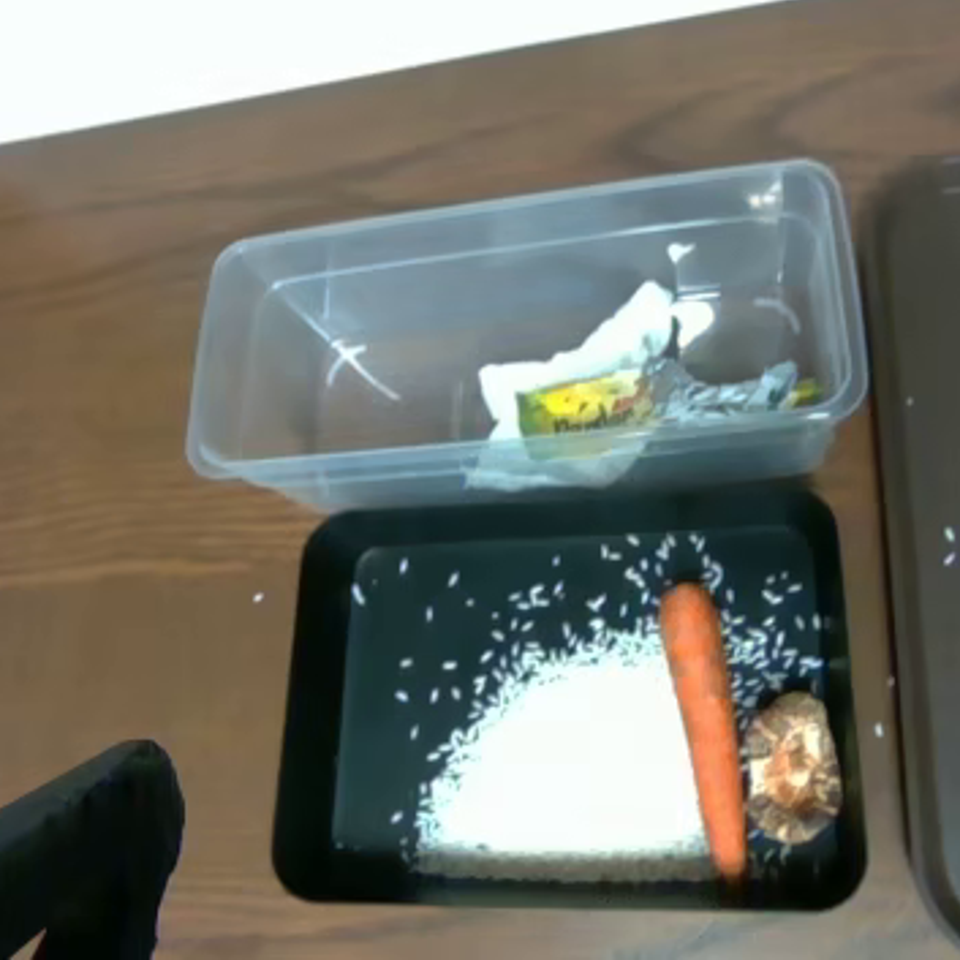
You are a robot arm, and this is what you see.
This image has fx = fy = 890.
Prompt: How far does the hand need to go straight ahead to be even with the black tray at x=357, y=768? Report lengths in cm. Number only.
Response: 26.7

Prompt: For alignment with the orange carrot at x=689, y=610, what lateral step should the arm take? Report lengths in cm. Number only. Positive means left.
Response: -4.4

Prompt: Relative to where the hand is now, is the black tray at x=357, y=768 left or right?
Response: left

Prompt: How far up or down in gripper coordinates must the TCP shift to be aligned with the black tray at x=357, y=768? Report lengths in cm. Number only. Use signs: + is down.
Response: 26.3

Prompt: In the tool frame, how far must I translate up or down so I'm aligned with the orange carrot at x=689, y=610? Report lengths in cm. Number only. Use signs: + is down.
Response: 17.2

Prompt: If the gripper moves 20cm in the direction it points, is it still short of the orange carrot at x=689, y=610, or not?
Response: Yes

